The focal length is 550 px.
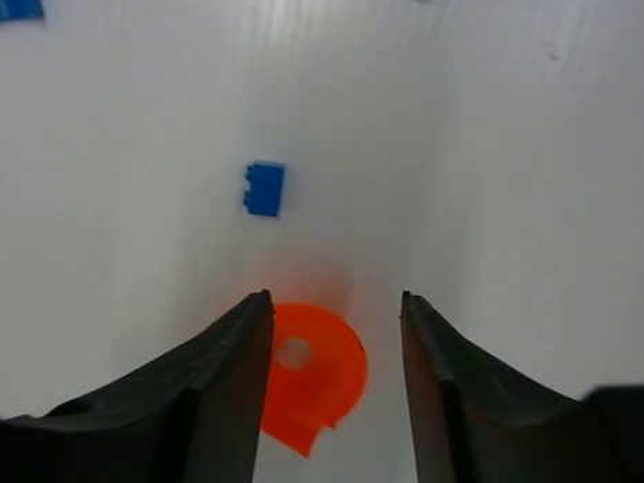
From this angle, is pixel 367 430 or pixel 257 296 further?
pixel 367 430

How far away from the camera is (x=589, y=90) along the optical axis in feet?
0.535

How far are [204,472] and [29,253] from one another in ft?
0.407

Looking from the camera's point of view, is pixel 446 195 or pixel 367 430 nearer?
pixel 446 195

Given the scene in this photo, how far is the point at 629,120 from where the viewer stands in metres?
0.166

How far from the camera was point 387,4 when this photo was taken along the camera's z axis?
0.156m

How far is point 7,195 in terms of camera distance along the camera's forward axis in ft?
0.568

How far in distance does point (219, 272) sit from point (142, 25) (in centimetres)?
7.8

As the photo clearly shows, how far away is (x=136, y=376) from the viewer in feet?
0.299

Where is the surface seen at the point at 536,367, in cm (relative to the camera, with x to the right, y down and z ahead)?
(7.9, 4.6, 19.4)

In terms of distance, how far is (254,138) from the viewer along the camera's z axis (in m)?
0.168

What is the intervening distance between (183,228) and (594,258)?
0.138 metres

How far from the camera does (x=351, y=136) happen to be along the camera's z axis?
0.168 meters

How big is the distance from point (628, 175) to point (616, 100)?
25 millimetres

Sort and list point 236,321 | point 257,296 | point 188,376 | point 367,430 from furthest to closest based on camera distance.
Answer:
point 367,430 > point 257,296 > point 236,321 > point 188,376

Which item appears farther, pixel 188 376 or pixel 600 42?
pixel 600 42

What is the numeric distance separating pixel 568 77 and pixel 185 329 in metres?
0.148

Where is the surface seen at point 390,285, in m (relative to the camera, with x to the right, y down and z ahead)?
(0.023, 0.015, 0.183)

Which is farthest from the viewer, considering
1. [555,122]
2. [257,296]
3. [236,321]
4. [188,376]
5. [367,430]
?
[367,430]

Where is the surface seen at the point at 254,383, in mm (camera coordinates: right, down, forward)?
(-15, 32, 122)

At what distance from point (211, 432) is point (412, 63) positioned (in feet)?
0.392

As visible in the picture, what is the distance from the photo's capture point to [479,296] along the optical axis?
0.185 meters

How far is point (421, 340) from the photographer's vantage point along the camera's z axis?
0.104 m
